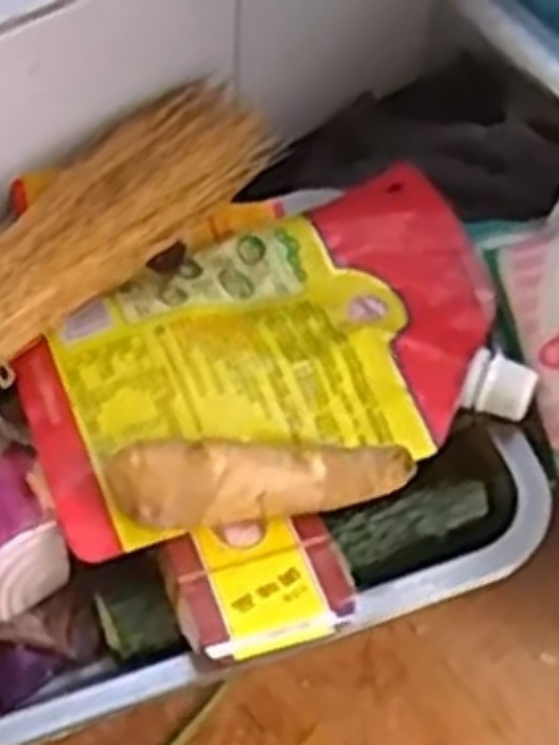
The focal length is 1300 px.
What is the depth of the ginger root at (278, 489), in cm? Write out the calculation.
Opposite edges: (105, 482), (408, 482)
Real size: about 11.2 cm
Apparent size = 408 - 105 = 303 px
Depth = focal length * real size / apparent size = 1300 * 11.2 / 303 = 48.1 cm
